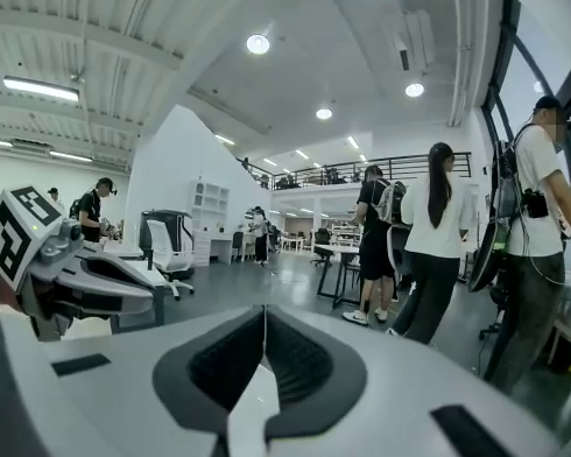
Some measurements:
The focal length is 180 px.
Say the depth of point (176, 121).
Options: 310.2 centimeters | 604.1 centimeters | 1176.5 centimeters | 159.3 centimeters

310.2 centimeters

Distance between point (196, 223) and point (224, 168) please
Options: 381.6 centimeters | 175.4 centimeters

175.4 centimeters

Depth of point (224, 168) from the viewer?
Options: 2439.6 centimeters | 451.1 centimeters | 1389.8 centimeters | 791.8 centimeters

451.1 centimeters

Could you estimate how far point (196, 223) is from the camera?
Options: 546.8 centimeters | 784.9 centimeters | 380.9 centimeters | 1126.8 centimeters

380.9 centimeters

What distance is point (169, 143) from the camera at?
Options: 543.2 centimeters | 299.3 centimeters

299.3 centimeters

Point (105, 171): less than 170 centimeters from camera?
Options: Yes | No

No

